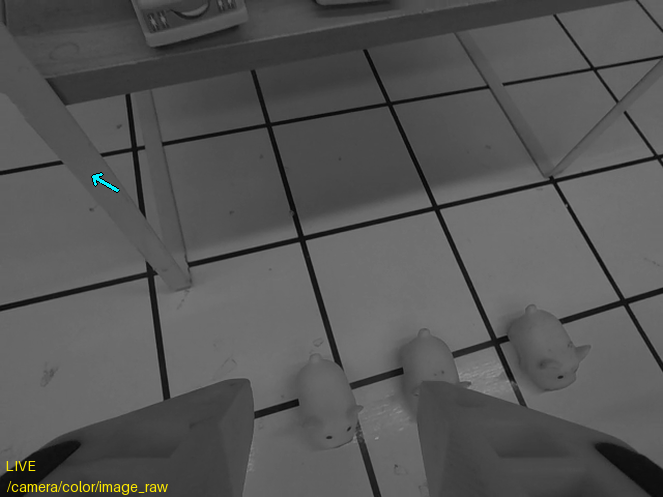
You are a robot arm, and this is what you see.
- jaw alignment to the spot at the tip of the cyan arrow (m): left 0.09; up 0.03
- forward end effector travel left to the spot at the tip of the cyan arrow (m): 0.08
